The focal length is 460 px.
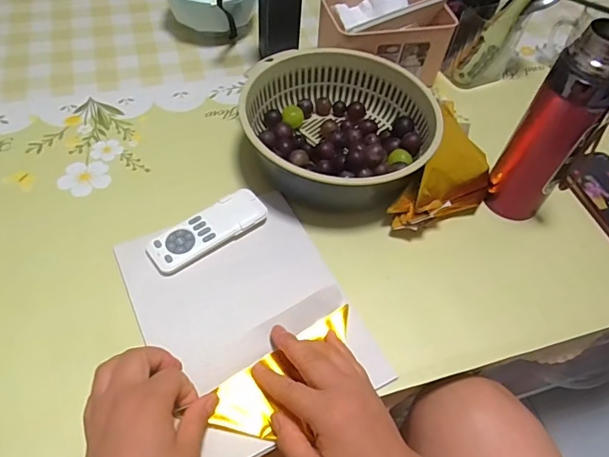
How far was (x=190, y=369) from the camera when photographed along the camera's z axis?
0.404 m

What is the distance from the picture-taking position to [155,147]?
1.886ft

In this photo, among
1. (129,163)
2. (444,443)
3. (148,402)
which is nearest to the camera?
(148,402)

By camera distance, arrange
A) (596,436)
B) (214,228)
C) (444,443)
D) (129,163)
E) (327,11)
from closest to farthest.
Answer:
(444,443) → (214,228) → (129,163) → (327,11) → (596,436)

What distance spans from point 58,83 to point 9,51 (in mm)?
112

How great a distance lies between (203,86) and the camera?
0.653m

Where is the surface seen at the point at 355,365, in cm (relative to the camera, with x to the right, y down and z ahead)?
(4.4, 11.6, 39.4)

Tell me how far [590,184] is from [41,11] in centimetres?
83.7

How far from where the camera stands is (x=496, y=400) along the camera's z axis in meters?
0.419

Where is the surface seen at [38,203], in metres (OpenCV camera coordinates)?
(-0.291, -0.028, 0.507)

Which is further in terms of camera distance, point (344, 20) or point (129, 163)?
point (344, 20)

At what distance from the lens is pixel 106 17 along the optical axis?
0.735m

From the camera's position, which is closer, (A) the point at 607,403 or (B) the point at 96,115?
(B) the point at 96,115

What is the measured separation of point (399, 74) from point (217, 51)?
29.2 cm

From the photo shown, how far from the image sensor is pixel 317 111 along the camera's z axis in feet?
2.027

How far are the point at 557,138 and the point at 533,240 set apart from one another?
138 millimetres

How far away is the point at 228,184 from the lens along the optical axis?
0.546m

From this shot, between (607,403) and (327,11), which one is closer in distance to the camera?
(327,11)

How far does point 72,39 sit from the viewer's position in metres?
0.694

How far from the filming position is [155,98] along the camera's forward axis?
0.630m

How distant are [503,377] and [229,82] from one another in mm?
661

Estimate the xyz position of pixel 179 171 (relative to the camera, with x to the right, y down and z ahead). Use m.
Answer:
(-0.150, -0.068, 0.555)

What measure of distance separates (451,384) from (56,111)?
0.573 metres
